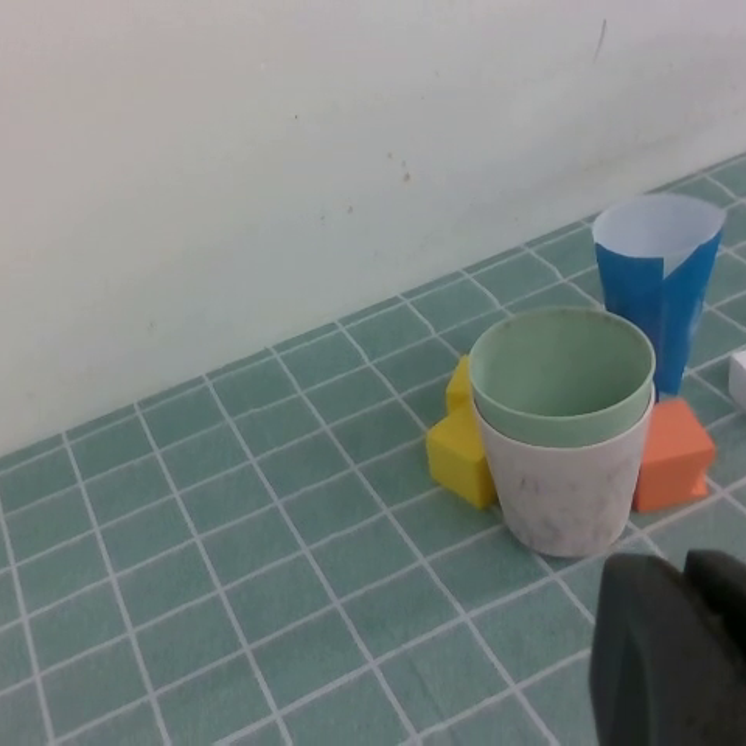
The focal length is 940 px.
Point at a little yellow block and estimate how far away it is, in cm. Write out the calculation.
Location: (457, 462)
Edges: (446, 418), (468, 501)
Size in pixels = sqrt((468 - 446)**2 + (501 - 418)**2) = 86 px
Physical size ~ 4.6 cm
Depth = focal length * physical size / size in pixels = 940 * 4.6 / 86 = 50.3 cm
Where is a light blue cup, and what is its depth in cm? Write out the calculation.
Location: (658, 241)
Edges: (600, 276), (702, 304)
Size in pixels = sqrt((702 - 600)**2 + (304 - 276)**2) = 106 px
Physical size ~ 5.5 cm
Depth = focal length * physical size / size in pixels = 940 * 5.5 / 106 = 48.8 cm
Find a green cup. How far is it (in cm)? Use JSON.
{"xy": [561, 376], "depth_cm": 46.5}
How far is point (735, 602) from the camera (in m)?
0.099
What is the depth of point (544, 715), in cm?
40.6
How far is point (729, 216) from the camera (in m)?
0.687
